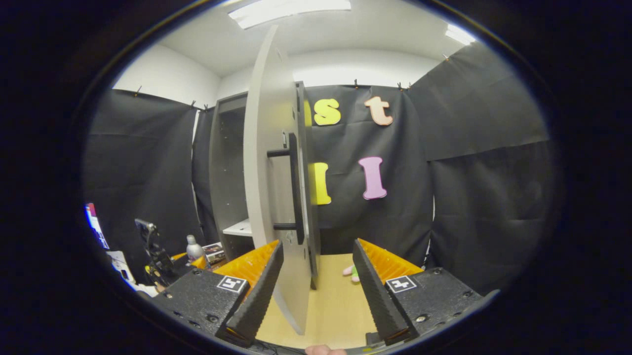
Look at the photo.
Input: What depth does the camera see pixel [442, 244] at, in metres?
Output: 0.727 m, roughly.
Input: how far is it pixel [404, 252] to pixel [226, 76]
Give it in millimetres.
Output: Approximately 2689 mm.
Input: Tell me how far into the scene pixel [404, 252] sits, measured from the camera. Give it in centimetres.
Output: I'd estimate 89.6 cm.
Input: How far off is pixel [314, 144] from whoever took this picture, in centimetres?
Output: 96.6 cm from the camera.
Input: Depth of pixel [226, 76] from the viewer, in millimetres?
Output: Close to 1264 mm.
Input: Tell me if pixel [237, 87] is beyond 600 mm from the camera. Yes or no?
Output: Yes
